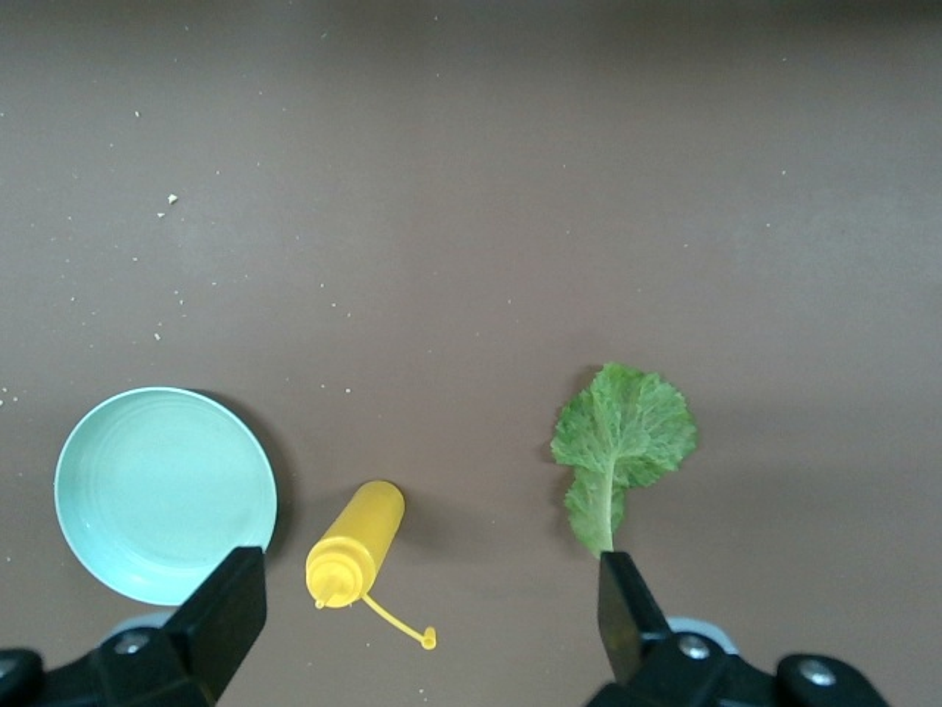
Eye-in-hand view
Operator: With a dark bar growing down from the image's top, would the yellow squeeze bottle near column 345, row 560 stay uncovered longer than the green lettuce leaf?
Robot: Yes
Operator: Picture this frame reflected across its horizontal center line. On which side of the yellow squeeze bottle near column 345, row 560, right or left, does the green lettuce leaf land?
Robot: Right
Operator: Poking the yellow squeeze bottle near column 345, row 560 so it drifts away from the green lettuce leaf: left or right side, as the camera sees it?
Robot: Right
